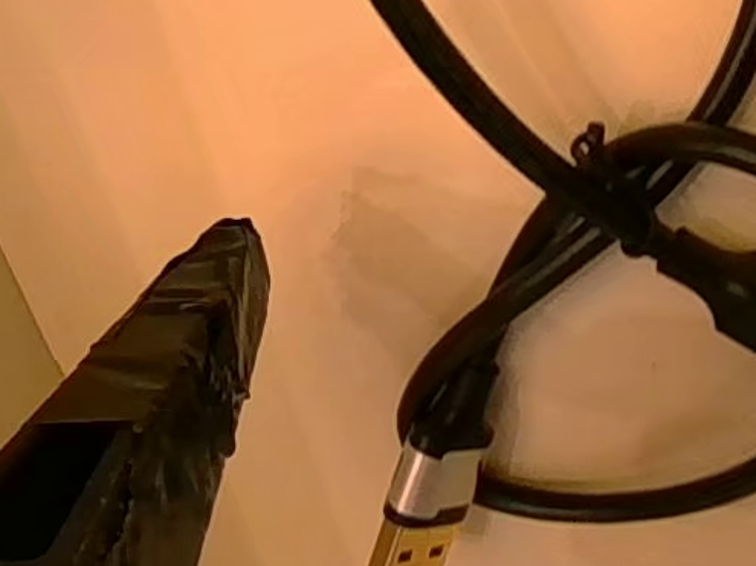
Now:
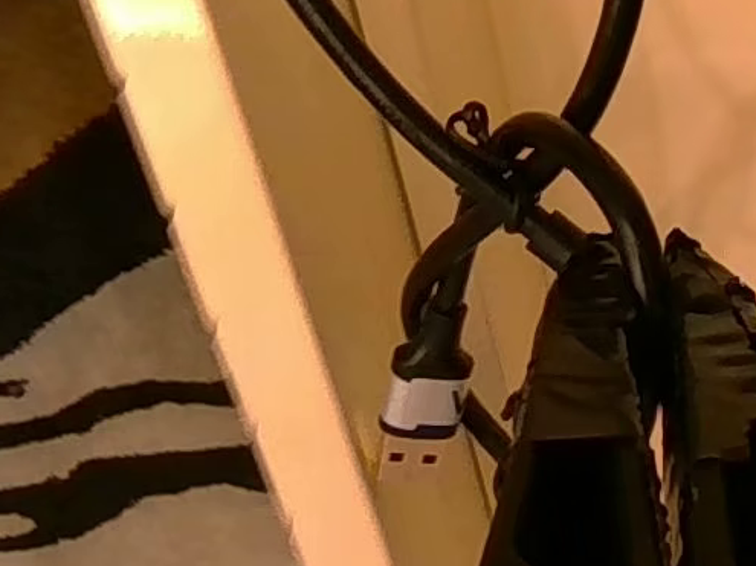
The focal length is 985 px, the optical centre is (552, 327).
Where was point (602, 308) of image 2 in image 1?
on the gripper
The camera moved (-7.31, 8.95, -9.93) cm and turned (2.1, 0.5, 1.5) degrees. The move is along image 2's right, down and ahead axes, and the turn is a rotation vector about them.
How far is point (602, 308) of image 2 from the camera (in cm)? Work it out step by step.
In image 1: it moves with the camera, so can't triangulate
Depth by eye ≈ 11.7 cm
